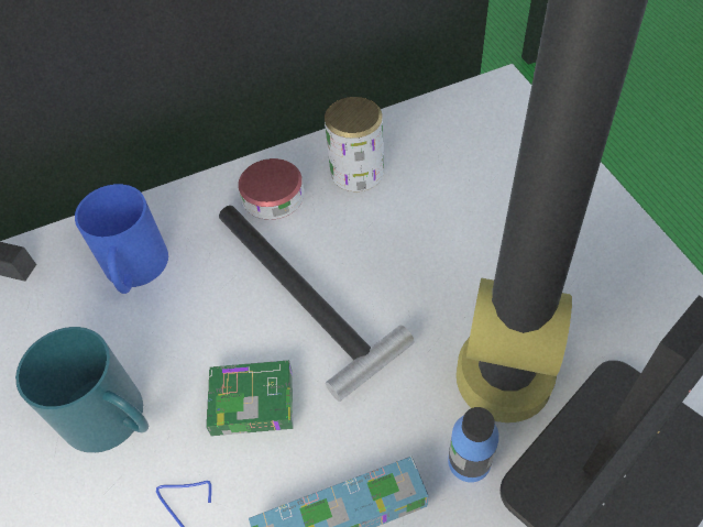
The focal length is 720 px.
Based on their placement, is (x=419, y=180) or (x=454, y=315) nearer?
(x=454, y=315)

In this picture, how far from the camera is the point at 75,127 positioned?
99.6cm

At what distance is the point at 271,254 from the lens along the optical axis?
89.3 centimetres

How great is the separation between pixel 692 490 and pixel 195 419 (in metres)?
0.527

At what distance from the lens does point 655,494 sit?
713 millimetres

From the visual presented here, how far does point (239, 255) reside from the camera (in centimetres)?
92.6

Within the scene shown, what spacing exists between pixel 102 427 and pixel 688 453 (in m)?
0.607

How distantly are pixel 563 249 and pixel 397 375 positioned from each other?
0.289 metres

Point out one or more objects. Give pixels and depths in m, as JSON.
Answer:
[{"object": "box", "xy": [250, 398], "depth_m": 0.781}, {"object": "hammer", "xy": [322, 313], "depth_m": 0.840}, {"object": "can", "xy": [354, 143], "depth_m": 0.898}]

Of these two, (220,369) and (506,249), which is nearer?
(506,249)

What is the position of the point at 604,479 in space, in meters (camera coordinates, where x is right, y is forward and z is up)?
(0.094, 0.263, -0.080)

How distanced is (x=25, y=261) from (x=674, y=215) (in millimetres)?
1757

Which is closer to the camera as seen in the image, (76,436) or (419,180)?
(76,436)

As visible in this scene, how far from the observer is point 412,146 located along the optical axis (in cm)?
102.2

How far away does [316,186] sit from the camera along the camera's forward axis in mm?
988

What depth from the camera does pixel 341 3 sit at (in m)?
1.023

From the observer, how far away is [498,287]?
656 mm

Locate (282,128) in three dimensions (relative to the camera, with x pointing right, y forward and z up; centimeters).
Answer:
(-11.1, 115.5, 21.7)
